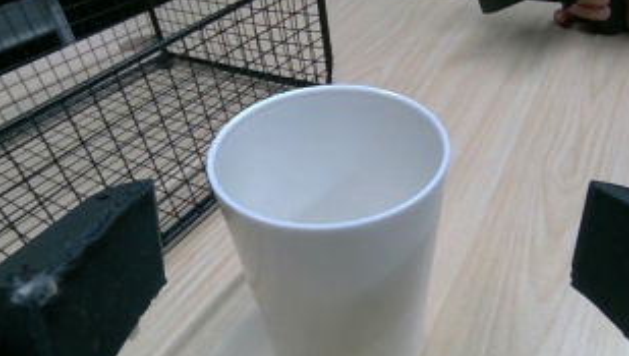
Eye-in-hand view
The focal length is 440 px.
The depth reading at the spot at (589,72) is 0.350 meters.
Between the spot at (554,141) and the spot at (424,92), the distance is 0.107 meters.
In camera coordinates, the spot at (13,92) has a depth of 0.432 meters.
